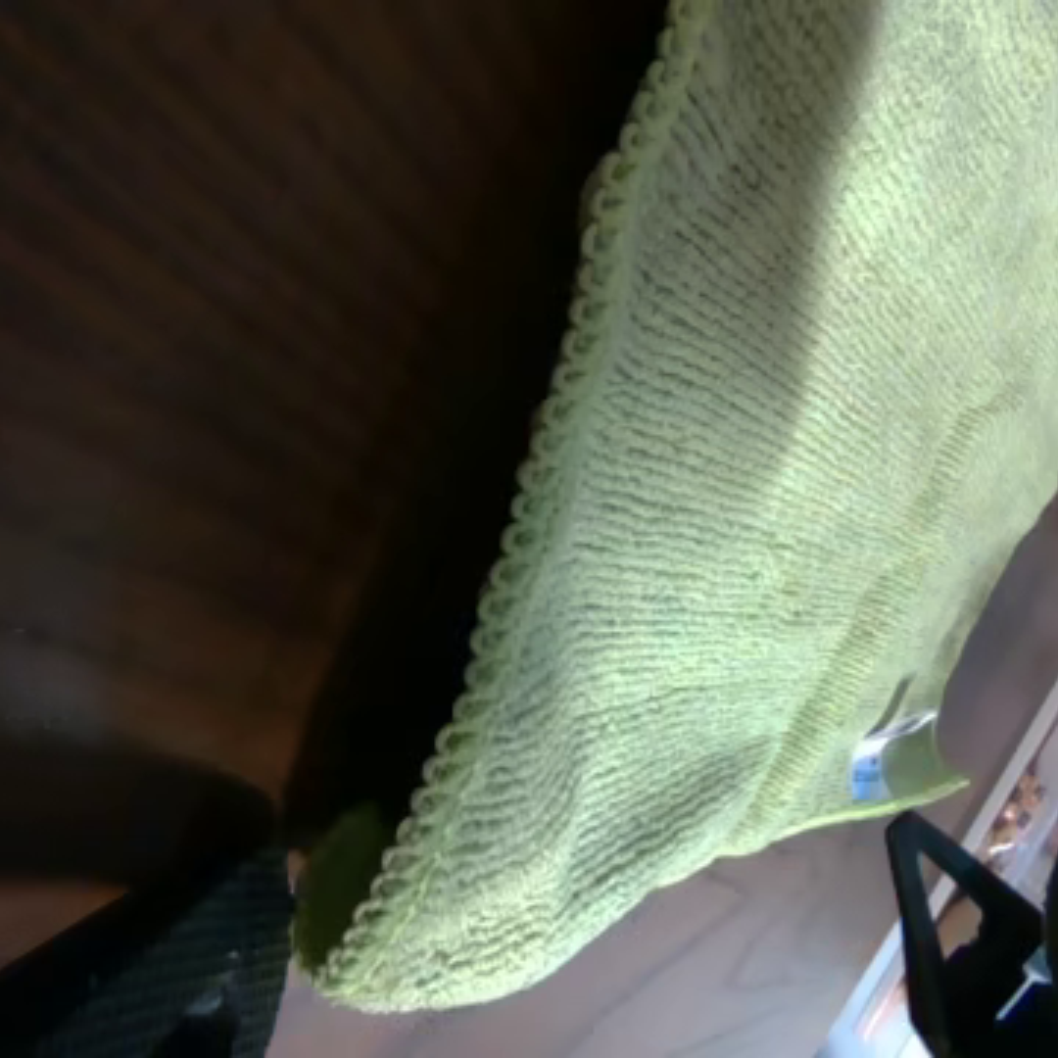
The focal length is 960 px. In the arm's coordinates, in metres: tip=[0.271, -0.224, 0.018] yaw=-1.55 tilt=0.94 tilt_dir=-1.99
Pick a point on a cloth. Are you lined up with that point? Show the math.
Cloth: at (912, 189)
Spot straight below the gripper: (422, 694)
Gap right in the image ≈ 0.093 m
Gap up in the image ≈ 0.027 m
Image right, in the arm's axes = (cos(yaw), sin(yaw)) = (cos(-1.55), sin(-1.55)) = (0.021, -1.000)
Image up, in the arm's axes = (-sin(yaw), cos(yaw)) = (1.000, 0.021)
Move = gap right · image right + gap up · image up = 0.093 · (0.021, -1.000) + 0.027 · (1.000, 0.021) = (0.029, -0.092) m
New position = tip + move = (0.271, -0.224) + (0.029, -0.092) = (0.300, -0.316) m
Distance to move = √(0.029² + (-0.092)²) = 0.096 m
Lined up (within 0.02 m)? 0.096 ≥ 0.02, so no
